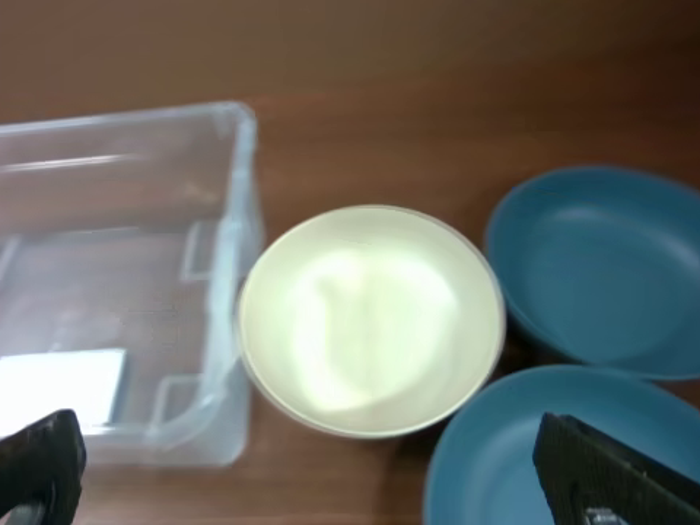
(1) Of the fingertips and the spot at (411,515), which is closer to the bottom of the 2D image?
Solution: the spot at (411,515)
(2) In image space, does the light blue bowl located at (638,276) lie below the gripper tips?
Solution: no
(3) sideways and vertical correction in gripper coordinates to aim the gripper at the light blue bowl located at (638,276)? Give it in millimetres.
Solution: right by 270 mm, down by 108 mm
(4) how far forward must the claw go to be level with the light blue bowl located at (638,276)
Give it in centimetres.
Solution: 29.1 cm
